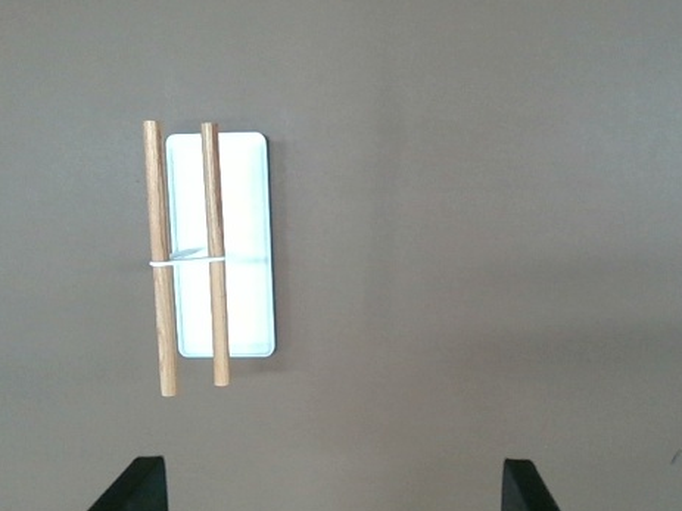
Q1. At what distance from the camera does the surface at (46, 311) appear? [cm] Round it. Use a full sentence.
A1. In this image, the depth of the surface at (46, 311) is roughly 65 centimetres.

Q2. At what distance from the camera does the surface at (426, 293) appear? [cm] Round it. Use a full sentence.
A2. In this image, the depth of the surface at (426, 293) is roughly 61 centimetres.

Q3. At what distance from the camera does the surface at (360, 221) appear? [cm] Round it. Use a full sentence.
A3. In this image, the depth of the surface at (360, 221) is roughly 61 centimetres.

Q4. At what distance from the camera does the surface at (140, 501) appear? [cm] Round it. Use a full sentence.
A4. In this image, the depth of the surface at (140, 501) is roughly 13 centimetres.

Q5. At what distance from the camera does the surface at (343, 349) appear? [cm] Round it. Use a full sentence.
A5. In this image, the depth of the surface at (343, 349) is roughly 63 centimetres.

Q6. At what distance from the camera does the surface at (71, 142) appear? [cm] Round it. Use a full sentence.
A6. In this image, the depth of the surface at (71, 142) is roughly 63 centimetres.

